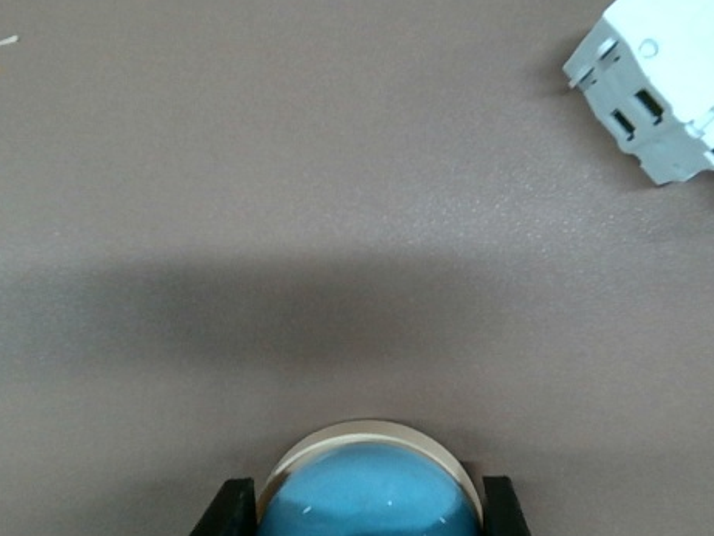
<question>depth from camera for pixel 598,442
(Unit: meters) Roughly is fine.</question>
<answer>0.16</answer>
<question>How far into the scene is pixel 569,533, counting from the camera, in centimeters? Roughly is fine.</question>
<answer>16</answer>
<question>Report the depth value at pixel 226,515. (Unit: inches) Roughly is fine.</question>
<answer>5</answer>
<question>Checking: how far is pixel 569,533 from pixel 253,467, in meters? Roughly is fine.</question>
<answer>0.09</answer>
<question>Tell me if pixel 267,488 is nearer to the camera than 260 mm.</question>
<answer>Yes</answer>
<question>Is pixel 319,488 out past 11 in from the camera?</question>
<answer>No</answer>
